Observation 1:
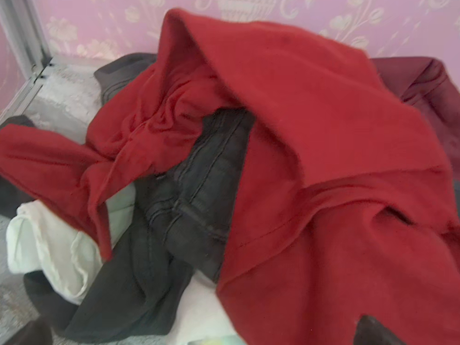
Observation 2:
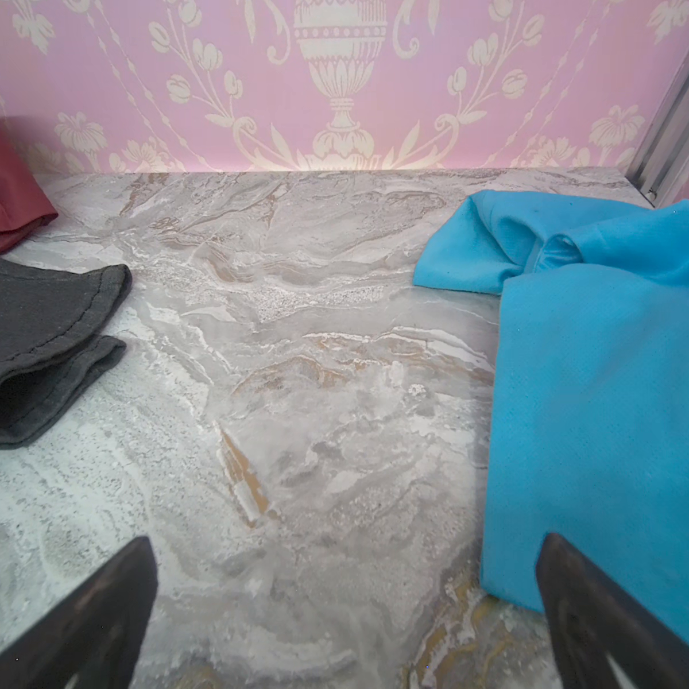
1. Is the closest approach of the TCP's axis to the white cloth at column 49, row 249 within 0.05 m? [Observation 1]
no
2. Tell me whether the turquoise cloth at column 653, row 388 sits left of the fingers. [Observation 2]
no
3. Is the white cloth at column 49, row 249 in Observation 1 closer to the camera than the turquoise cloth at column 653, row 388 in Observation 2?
no
